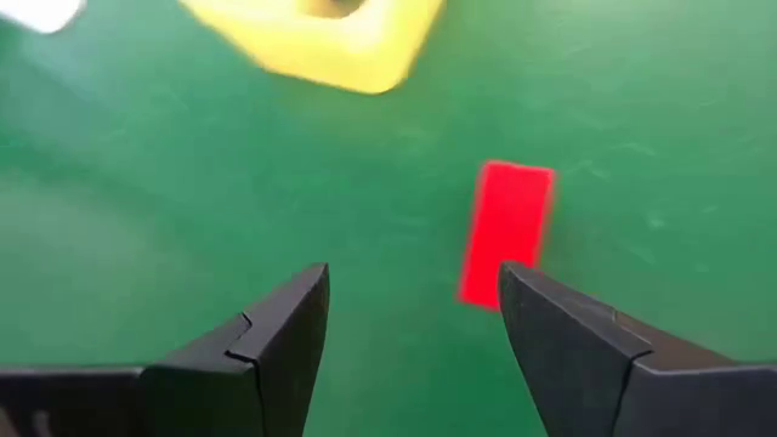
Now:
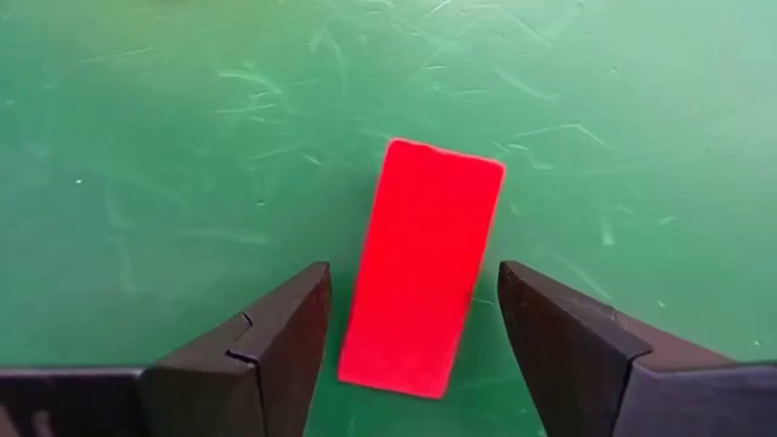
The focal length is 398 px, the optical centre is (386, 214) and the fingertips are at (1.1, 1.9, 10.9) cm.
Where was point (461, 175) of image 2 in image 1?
[527, 179]
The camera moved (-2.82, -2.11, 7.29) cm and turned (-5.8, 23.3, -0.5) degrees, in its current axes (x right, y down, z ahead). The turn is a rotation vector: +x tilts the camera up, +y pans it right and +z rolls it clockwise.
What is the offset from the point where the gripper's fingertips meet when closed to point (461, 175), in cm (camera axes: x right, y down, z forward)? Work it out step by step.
Match in image 1: (527, 179)
Lens distortion: small
With the camera's turn undone = (527, 179) rotated by (5.8, -23.3, 0.5) degrees = (361, 141)
Parallax in x = 361 - 461 = -100 px
Pixels from centre = 361 - 386 = -25 px
Depth = (focal length * move right - pixels from centre * move ahead) / parallax = (398 * (-2.82) - (-25) * 7.29) / (-100) = (-1122.36 - (-182.25)) / (-100) = -940.11 / (-100) = 9.4 cm
Right of the camera = (x - centre x) * depth / focal length = (461 - 386) * 9.4 / 398 = 1.8 cm
Down from the camera = (y - centre y) * depth / focal length = (175 - 214) * 9.4 / 398 = -0.9 cm
Offset = (right, down, depth) - fingertips = (1.8, -0.9, 9.4) - (1.1, 1.9, 10.9) = (0.7, -2.8, -1.5) cm
Would closing now pinch that exact spot? no
